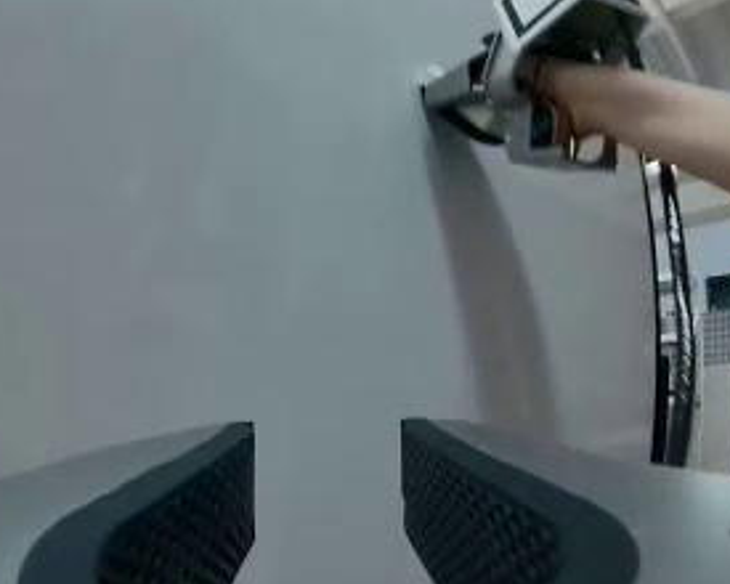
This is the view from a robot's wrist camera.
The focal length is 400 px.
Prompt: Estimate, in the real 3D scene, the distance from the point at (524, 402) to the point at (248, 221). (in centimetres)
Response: Best guess: 33.0 centimetres.

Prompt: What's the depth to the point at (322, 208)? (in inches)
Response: Close to 11.9 inches.

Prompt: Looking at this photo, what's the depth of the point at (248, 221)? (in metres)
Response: 0.269 metres or so.

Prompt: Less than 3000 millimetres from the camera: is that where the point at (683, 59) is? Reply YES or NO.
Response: YES

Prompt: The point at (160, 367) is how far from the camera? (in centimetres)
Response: 23.3 centimetres from the camera.

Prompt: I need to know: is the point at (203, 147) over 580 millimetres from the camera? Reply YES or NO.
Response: NO

